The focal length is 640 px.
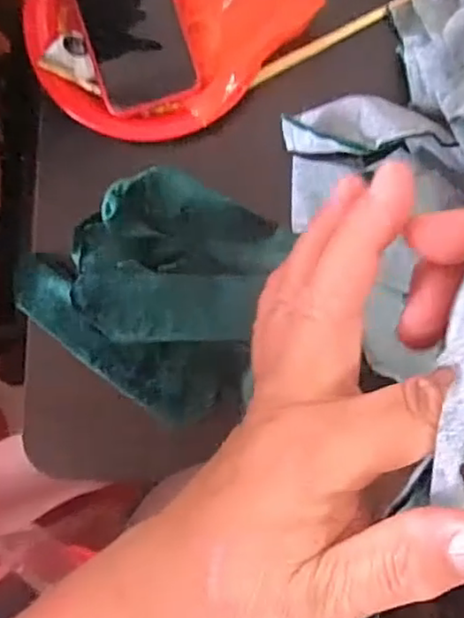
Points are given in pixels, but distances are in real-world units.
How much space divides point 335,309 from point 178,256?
0.264 meters

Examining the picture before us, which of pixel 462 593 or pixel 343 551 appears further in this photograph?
pixel 462 593

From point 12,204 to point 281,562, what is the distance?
0.641 metres

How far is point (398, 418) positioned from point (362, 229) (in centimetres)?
5.5

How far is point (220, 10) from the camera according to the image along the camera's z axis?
440 millimetres

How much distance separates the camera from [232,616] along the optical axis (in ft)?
0.636

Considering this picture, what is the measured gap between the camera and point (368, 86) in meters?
0.450

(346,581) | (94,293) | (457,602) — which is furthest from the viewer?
(94,293)

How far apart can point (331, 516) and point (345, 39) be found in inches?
14.75

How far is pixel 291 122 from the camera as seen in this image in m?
0.437

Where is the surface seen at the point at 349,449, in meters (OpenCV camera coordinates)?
(0.035, 0.041, 0.184)

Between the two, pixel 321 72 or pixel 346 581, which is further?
pixel 321 72

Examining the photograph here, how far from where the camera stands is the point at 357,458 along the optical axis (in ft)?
0.602

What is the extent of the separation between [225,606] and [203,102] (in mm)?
349

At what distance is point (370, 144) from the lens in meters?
0.420

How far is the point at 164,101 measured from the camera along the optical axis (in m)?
0.463

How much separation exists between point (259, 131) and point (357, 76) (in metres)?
0.082

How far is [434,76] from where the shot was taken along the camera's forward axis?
42.2cm

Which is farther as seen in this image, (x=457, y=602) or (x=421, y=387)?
(x=457, y=602)

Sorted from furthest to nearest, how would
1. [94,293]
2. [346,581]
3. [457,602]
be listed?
[94,293] > [457,602] > [346,581]

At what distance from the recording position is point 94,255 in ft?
1.448

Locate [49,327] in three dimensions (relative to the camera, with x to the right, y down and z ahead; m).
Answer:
(-0.123, 0.012, 0.472)

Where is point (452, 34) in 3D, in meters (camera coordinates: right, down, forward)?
(0.151, -0.188, 0.413)
